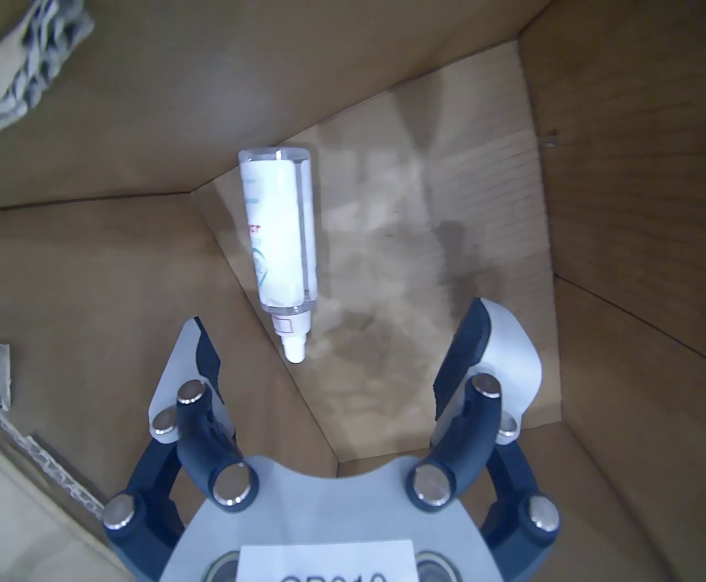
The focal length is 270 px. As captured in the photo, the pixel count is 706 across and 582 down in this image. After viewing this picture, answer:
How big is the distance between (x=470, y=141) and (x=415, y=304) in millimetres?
116

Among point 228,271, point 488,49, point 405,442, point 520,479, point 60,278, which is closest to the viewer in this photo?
point 520,479

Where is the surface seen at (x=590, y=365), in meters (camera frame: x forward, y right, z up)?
(0.169, 0.162, -0.047)

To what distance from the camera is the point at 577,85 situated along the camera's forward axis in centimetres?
10.6

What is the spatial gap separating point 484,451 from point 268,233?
147mm

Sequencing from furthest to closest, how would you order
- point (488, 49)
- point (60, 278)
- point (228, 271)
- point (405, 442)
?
point (405, 442) > point (228, 271) > point (488, 49) > point (60, 278)

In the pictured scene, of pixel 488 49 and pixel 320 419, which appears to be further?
pixel 320 419

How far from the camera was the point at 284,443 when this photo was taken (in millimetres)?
210

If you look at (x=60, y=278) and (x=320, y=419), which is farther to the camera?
(x=320, y=419)

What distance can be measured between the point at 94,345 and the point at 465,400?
14.8 cm

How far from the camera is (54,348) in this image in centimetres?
9.8

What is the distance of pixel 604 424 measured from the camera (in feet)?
0.552

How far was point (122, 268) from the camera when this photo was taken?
132 mm

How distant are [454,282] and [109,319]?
0.205 meters

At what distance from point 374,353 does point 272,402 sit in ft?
0.294

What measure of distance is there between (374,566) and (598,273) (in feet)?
0.564

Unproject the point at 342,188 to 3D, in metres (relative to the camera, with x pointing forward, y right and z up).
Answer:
(0.176, -0.002, 0.069)

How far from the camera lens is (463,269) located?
7.55 inches

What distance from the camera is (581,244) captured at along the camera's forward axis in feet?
0.473

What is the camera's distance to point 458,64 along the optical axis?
14.3 cm

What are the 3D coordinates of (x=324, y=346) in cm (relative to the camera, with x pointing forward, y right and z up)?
(22.6, -1.8, -4.6)

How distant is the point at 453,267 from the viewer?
192 millimetres

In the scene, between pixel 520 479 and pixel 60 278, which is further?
pixel 60 278
